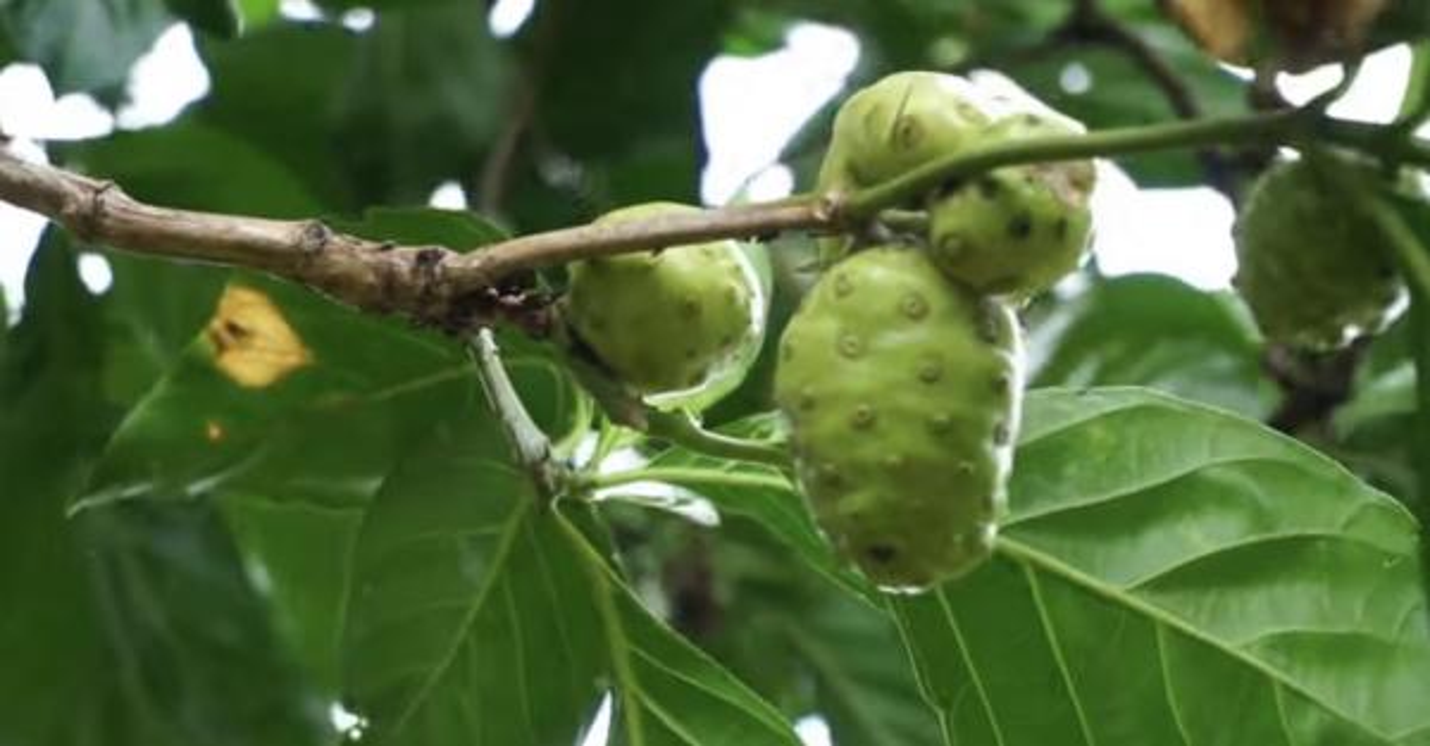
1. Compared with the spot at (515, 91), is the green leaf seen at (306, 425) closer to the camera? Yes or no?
yes
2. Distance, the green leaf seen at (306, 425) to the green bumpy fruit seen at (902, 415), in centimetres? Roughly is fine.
32
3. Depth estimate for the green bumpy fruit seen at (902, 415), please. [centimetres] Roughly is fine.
85
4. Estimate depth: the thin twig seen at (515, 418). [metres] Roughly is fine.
1.01
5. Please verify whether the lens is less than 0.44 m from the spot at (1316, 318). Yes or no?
no
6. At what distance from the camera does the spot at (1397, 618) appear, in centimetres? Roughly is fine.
102
